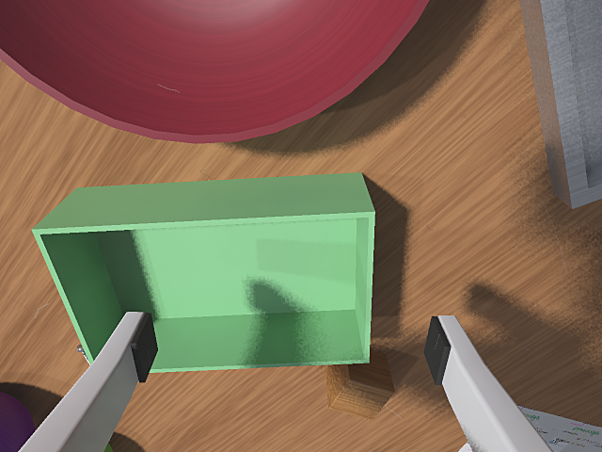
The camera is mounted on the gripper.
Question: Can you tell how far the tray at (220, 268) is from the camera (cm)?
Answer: 22.1 centimeters

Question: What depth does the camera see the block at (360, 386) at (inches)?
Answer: 9.1 inches

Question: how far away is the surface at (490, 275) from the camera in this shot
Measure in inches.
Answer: 9.0 inches

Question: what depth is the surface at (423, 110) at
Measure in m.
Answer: 0.184 meters

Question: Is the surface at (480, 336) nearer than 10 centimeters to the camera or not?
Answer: no

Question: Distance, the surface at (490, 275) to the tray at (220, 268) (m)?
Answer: 0.147 meters

